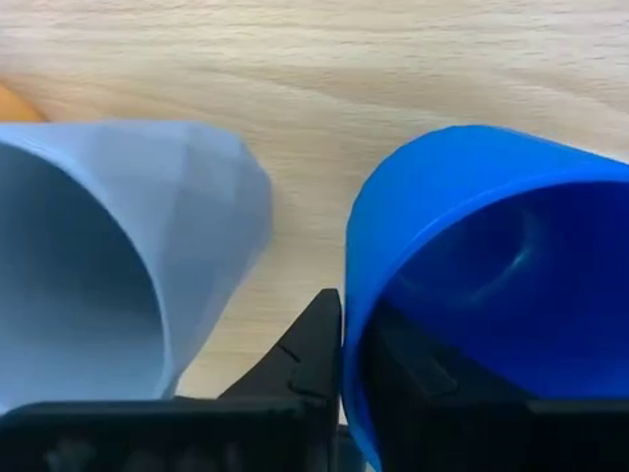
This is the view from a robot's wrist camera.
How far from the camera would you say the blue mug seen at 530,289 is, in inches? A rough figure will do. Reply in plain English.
Roughly 6 in.
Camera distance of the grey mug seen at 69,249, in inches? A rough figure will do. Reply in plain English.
Around 6 in.
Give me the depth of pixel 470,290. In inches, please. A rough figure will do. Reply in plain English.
About 6 in.
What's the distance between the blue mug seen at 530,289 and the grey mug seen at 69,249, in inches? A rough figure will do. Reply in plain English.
About 7 in.
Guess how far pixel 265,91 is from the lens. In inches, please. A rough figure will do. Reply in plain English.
7 in from the camera.
